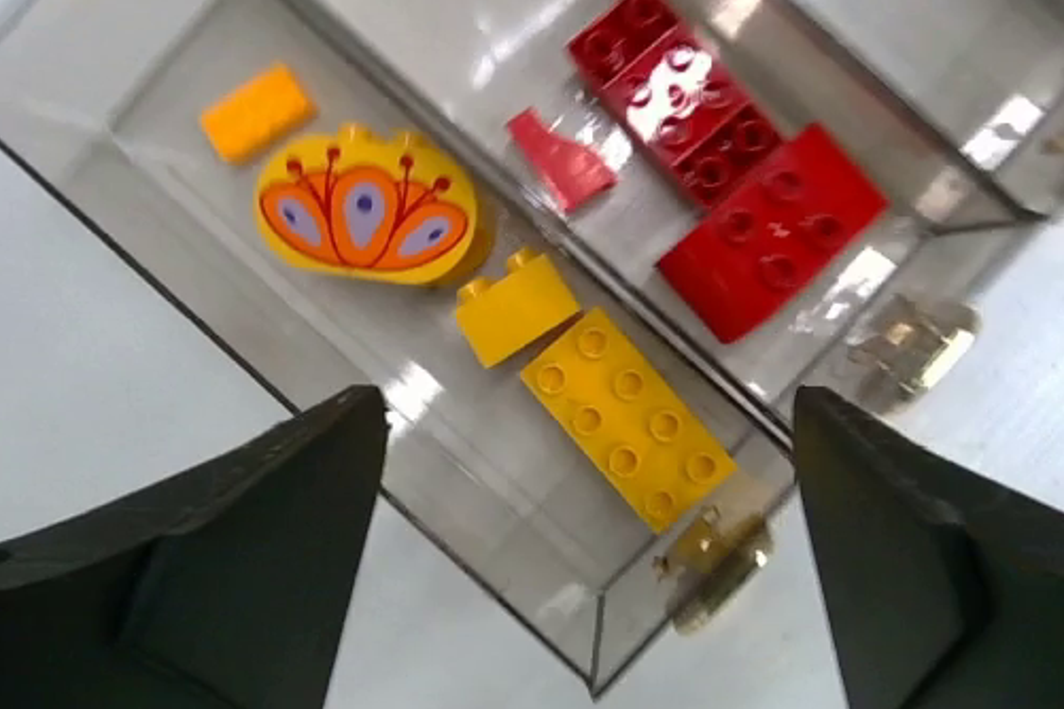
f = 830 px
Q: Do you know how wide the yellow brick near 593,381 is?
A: About 31 mm, judging by the image.
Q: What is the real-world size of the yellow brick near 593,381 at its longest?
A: 63 mm end to end.
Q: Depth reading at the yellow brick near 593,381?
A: 246 mm from the camera.
